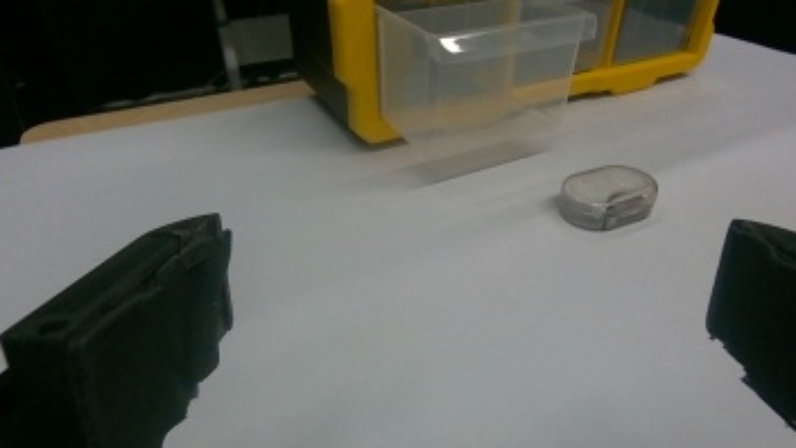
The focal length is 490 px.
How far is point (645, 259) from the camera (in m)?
0.278
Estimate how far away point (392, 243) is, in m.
0.288
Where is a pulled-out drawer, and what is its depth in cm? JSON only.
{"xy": [485, 64], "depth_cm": 29.5}
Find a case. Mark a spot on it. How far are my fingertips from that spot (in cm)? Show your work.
Where the fingertips would meet: pixel (464, 250), depth ≈ 11.4 cm
Case: pixel (611, 195), depth ≈ 29.8 cm
Forward = object depth − fingertip depth = 29.8 − 11.4 = 18.4 cm
Right of the fingertips ≈ 10.5 cm
Down from the fingertips ≈ -2.1 cm
Straight-line distance = √(forward² + right² + down²) = √(18.4² + 10.5² + (-2.1)²) = 21.3 cm
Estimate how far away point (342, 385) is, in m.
0.210
